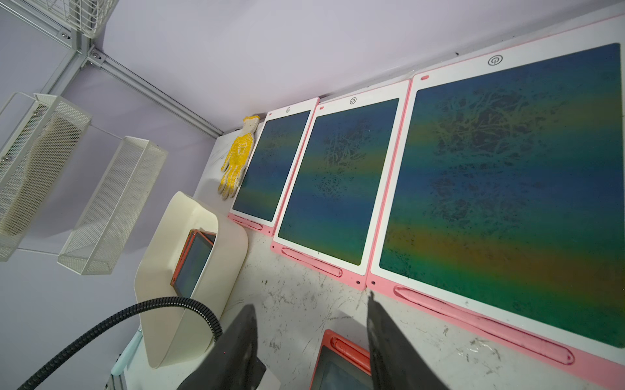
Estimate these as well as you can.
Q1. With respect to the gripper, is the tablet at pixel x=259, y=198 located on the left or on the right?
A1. left

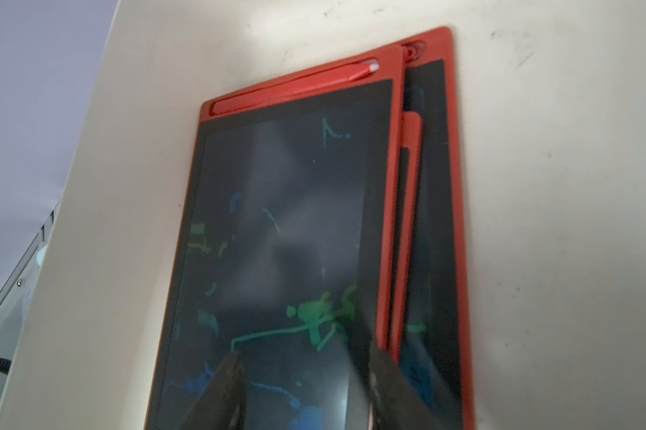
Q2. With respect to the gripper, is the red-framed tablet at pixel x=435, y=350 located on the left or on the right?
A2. right

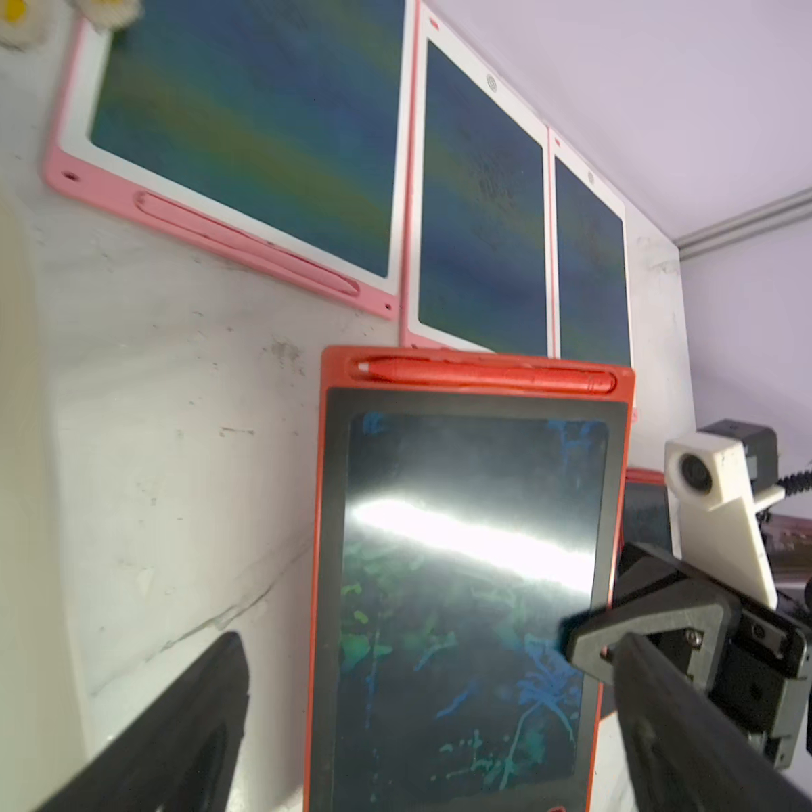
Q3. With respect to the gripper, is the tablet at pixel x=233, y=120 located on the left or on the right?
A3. left

